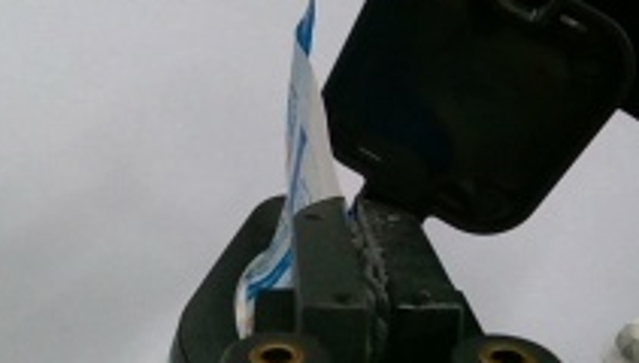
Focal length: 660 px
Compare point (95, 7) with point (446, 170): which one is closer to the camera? point (446, 170)
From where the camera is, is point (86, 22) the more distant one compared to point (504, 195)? yes
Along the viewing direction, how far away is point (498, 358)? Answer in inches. 3.1 inches
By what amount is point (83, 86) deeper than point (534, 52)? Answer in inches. 5.5 inches
